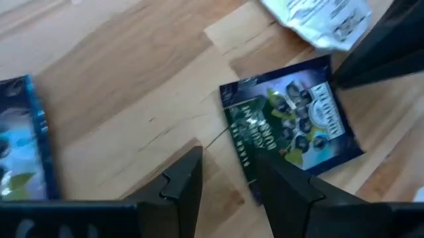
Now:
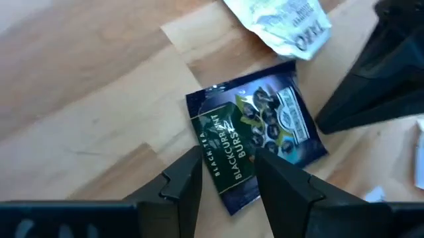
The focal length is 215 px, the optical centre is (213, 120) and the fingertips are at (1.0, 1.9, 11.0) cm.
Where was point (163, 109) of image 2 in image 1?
[209, 106]
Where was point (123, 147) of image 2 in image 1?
[176, 142]
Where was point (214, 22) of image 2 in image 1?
[252, 22]
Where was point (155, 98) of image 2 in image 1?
[201, 97]
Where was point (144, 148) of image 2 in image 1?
[193, 142]
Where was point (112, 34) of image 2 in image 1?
[160, 41]
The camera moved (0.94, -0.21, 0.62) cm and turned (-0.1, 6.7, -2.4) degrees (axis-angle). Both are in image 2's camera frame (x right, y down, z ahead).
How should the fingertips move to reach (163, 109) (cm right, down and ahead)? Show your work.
In image 1: (209, 106)
Lens distortion: small
With the camera's turn undone = (209, 106) rotated by (0.1, -6.7, 2.4) degrees = (184, 105)
Shift in x = 184 - 163 = 21 px
Pixels from centre = 184 - 213 = -29 px
Depth = (focal length * move right - pixels from centre * move ahead) / shift = (215 * 0.94 - (-29) * 0.62) / 21 = (202.1 - (-17.98)) / 21 = 220.08 / 21 = 10.5 cm
Right of the camera = (x - centre x) * depth / focal length = (163 - 213) * 10.5 / 215 = -2.4 cm
Down from the camera = (y - centre y) * depth / focal length = (109 - 120) * 10.5 / 215 = -0.5 cm
From the fingertips = (right, down, depth) - fingertips = (-2.4, -0.5, 10.5) - (1.0, 1.9, 11.0) = (-3.4, -2.4, -0.5) cm
Between the fingers? no
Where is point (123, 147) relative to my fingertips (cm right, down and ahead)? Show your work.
In image 1: (176, 142)
Lens distortion: small
With the camera's turn undone = (176, 142) rotated by (0.1, -6.7, 2.4) degrees = (149, 140)
Shift in x = 149 - 123 = 26 px
Pixels from centre = 149 - 213 = -64 px
Depth = (focal length * move right - pixels from centre * move ahead) / shift = (215 * 0.94 - (-64) * 0.62) / 26 = (202.1 - (-39.68)) / 26 = 241.78 / 26 = 9.3 cm
Right of the camera = (x - centre x) * depth / focal length = (123 - 213) * 9.3 / 215 = -3.9 cm
Down from the camera = (y - centre y) * depth / focal length = (147 - 120) * 9.3 / 215 = 1.2 cm
From the fingertips = (right, down, depth) - fingertips = (-3.9, 1.2, 9.3) - (1.0, 1.9, 11.0) = (-4.9, -0.7, -1.7) cm
Between the fingers? maybe
